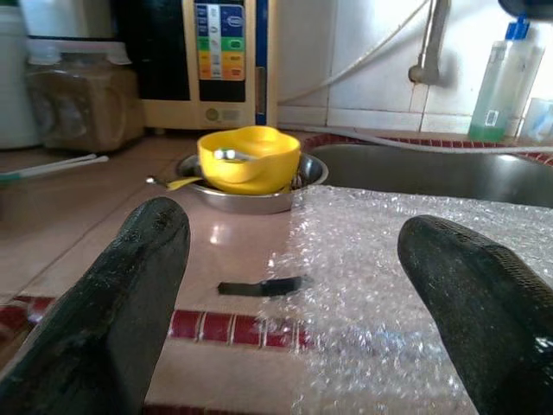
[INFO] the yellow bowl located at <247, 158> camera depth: 32.5 centimetres
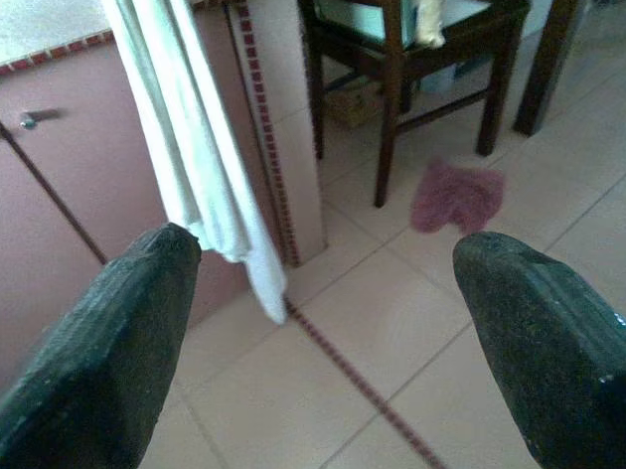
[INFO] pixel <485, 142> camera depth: 122.9 centimetres
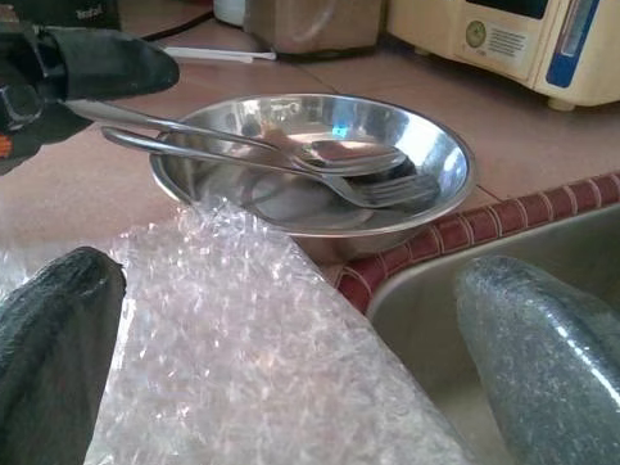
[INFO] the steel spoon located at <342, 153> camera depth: 30.7 centimetres
